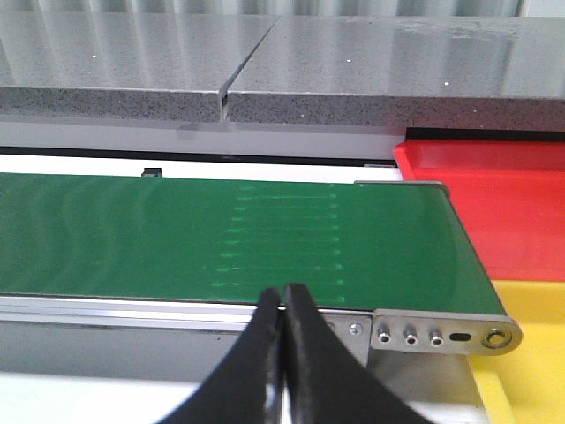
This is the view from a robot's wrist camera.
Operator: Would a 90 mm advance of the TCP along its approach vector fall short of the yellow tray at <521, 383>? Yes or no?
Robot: yes
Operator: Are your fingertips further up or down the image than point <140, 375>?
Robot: up
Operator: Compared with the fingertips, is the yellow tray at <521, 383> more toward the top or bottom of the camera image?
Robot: bottom
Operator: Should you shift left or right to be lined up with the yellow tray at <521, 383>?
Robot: right
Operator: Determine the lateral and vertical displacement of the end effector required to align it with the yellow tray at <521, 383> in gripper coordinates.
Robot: 152 mm right / 138 mm down
